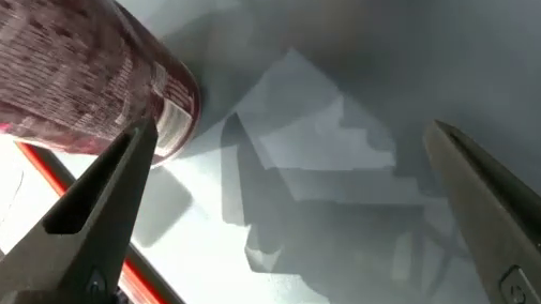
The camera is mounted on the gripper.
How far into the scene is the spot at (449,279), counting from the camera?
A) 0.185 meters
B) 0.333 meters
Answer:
A
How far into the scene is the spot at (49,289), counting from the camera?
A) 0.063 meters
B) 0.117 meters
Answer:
A
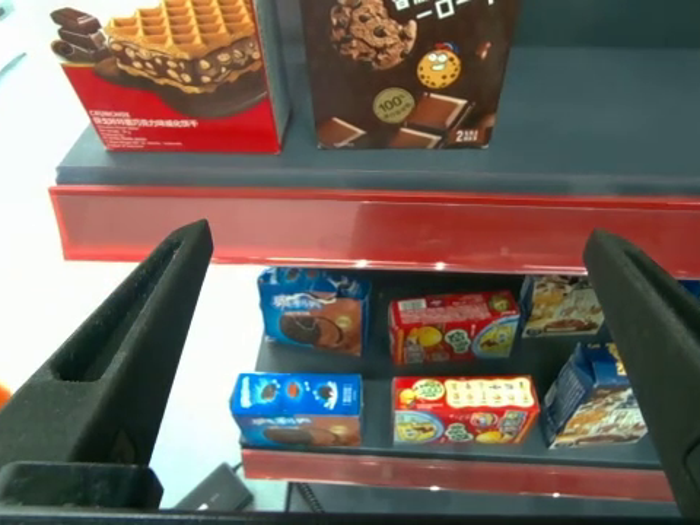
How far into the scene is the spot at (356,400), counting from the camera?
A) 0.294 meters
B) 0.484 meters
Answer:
B
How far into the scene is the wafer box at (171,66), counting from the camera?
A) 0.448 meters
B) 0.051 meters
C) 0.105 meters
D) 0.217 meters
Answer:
D
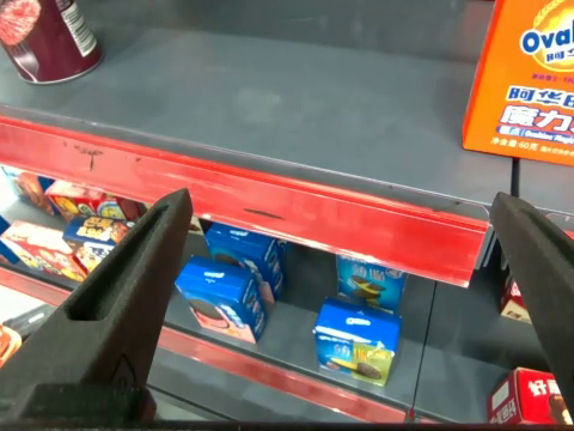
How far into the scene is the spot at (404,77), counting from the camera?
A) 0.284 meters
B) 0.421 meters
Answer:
A
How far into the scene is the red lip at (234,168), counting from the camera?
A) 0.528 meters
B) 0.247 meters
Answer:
B
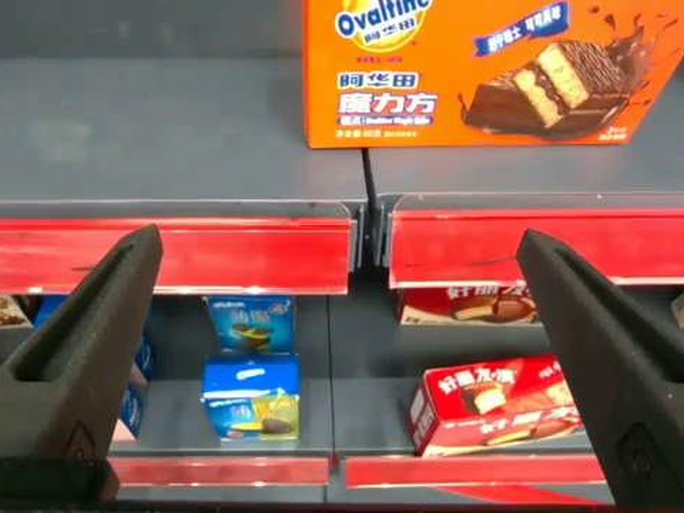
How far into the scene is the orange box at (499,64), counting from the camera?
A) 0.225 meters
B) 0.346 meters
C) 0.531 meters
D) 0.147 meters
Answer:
A
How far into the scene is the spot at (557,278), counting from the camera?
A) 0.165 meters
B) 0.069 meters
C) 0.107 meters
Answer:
C
